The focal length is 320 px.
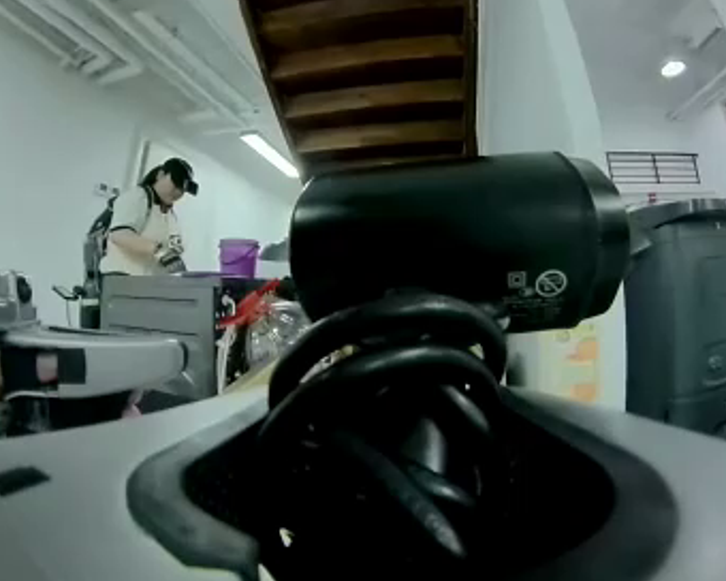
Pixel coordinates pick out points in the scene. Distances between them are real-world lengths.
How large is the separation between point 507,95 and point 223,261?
1506mm

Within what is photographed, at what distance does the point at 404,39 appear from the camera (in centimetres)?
145.2

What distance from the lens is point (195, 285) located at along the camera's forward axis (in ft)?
2.806

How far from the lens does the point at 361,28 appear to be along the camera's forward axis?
1.405 metres

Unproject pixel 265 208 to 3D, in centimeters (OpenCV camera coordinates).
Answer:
(-124.5, -101.0, 394.3)

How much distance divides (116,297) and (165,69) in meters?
1.869

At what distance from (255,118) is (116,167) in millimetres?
1267

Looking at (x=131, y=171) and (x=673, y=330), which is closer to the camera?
(x=673, y=330)

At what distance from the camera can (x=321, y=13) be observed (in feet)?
4.383

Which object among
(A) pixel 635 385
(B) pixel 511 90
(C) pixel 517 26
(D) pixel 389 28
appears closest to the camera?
(A) pixel 635 385

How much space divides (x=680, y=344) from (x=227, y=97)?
10.128 ft

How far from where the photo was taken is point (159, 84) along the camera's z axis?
2230mm

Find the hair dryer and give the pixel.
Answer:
[453,238]

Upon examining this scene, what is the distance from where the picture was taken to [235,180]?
3.392 meters

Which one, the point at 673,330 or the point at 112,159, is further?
the point at 112,159

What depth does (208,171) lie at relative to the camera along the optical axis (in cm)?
298.9

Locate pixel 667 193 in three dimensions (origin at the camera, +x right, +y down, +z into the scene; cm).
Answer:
(559.0, -159.2, 423.2)

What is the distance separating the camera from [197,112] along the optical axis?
2.494m
